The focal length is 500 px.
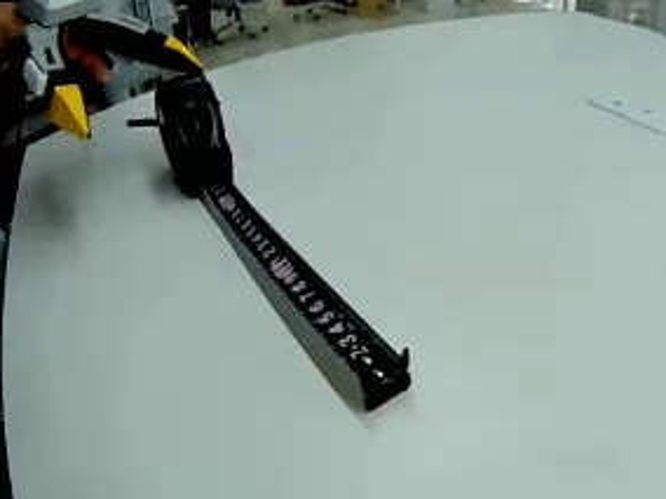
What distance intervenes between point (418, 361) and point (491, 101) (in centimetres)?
30.8

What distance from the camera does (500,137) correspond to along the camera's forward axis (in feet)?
1.221

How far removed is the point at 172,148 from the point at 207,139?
3.0 cm

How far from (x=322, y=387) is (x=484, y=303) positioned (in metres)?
0.090

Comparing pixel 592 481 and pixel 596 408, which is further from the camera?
pixel 596 408

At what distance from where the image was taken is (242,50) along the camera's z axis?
3501mm

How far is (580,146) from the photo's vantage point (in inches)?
13.83

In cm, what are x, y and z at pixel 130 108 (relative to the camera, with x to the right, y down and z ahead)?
(-27.7, -18.4, 60.6)

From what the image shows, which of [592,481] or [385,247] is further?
[385,247]

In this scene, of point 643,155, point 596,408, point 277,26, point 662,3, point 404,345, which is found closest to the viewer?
point 596,408

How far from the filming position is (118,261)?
1.031 feet

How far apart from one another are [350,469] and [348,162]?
0.237 meters

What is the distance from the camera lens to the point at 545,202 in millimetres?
296

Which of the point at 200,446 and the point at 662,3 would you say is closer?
the point at 200,446

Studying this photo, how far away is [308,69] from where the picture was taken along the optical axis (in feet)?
1.842

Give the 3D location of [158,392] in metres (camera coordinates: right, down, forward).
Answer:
(-0.087, 0.066, 0.224)

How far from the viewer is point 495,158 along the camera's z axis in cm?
34.5

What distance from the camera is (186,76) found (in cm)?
38.0

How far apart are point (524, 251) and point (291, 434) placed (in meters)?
0.159

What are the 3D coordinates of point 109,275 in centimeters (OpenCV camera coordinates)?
(-14.9, 1.5, 30.4)

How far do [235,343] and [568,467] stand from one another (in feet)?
0.536

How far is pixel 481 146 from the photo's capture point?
362 mm

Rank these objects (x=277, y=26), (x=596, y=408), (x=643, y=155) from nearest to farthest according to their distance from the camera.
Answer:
(x=596, y=408) < (x=643, y=155) < (x=277, y=26)
